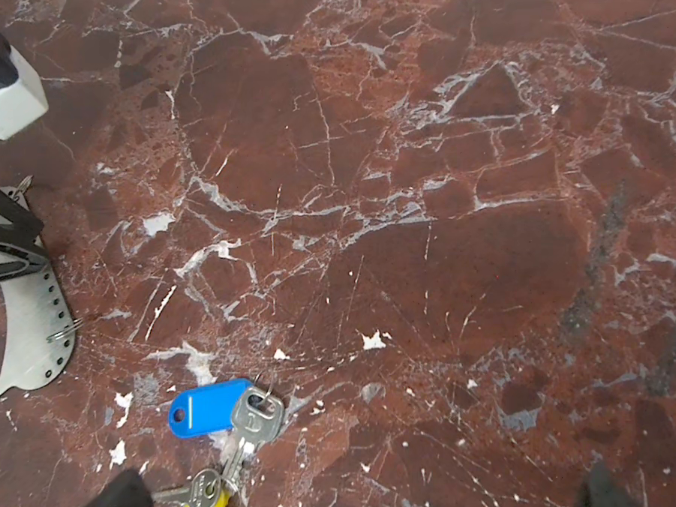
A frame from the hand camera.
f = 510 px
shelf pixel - not found
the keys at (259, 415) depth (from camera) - 10.3 in
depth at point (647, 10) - 11.8 in
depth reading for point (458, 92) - 12.2 in
